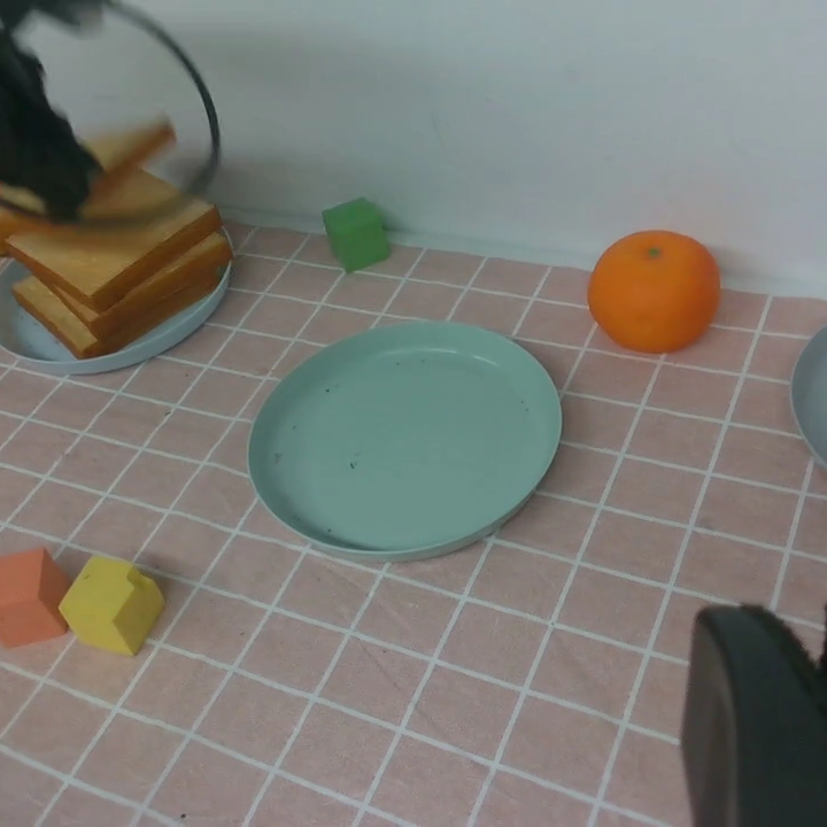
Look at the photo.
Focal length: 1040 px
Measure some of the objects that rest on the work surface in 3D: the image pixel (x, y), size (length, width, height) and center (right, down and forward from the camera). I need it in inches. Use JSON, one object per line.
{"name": "yellow block", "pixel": [111, 605], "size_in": [1.5, 1.5, 1.4], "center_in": [-6.2, 4.1, 21.6]}

